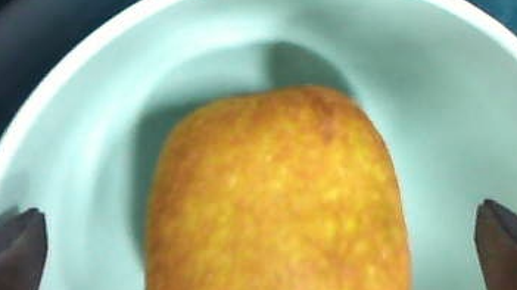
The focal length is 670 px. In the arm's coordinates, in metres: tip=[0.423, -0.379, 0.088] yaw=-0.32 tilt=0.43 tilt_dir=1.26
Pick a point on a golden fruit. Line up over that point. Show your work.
Golden fruit: pixel (277, 246)
Going straight down, the gripper lands at: (269, 216)
Offset right in the image ~ 0.002 m
Offset up in the image ~ -0.006 m
Image right, in the arm's axes = (cos(yaw), sin(yaw)) = (cos(-0.32), sin(-0.32)) = (0.949, -0.315)
Image up, in the arm's axes = (-sin(yaw), cos(yaw)) = (0.315, 0.949)
Move = offset right * image right + offset up * image up = 0.002 * (0.949, -0.315) + (-0.006) * (0.315, 0.949) = (0.000, -0.006) m
Target = tip + move = (0.423, -0.379) + (0.000, -0.006) = (0.423, -0.385) m
Length of the move = sqrt(0.000**2 + (-0.006)**2) = 0.006 m
Lined up before the move (within 0.02 m)? 0.006 < 0.02, so yes
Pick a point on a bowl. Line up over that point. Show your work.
Bowl: pixel (476, 92)
Going straight down, the gripper lands at: (269, 216)
Offset right in the image ~ 0.046 m
Offset up in the image ~ 0.025 m
Image right, in the arm's axes = (cos(yaw), sin(yaw)) = (cos(-0.32), sin(-0.32)) = (0.949, -0.315)
Image up, in the arm's axes = (-sin(yaw), cos(yaw)) = (0.315, 0.949)
Move = offset right * image right + offset up * image up = 0.046 * (0.949, -0.315) + 0.025 * (0.315, 0.949) = (0.052, 0.009) m
Target = tip + move = (0.423, -0.379) + (0.052, 0.009) = (0.475, -0.370) m
Length of the move = sqrt(0.052**2 + 0.009**2) = 0.053 m
Lined up before the move (within 0.02 m)? 0.053 >= 0.02, so no
